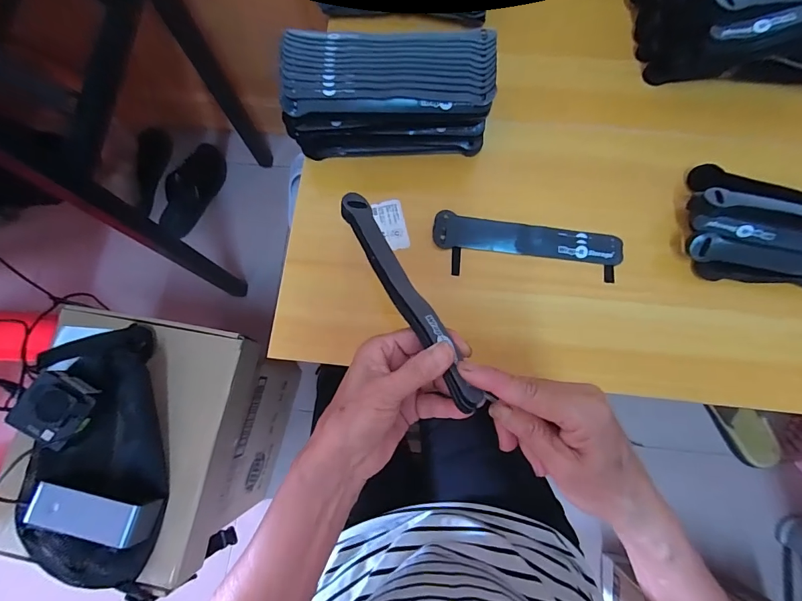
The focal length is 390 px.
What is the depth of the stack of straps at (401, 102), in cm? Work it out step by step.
Edge pixels: (280, 95), (496, 93)
Real size ≈ 22.5 cm
Apparent size = √((496 - 280)² + (95 - 93)²) = 216 px
Distance from the camera = focal length · real size / apparent size = 390 · 22.5 / 216 = 40.6 cm
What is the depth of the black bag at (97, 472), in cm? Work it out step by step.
Edge pixels: (79, 339), (100, 589)
Real size ≈ 31.4 cm
Apparent size = √((100 - 79)² + (589 - 339)²) = 251 px
Distance from the camera = focal length · real size / apparent size = 390 · 31.4 / 251 = 48.8 cm
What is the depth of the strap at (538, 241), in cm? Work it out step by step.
Edge pixels: (433, 229), (623, 248)
Real size ≈ 20.5 cm
Apparent size = √((623 - 433)² + (248 - 229)²) = 191 px
Distance from the camera = focal length · real size / apparent size = 390 · 20.5 / 191 = 41.9 cm
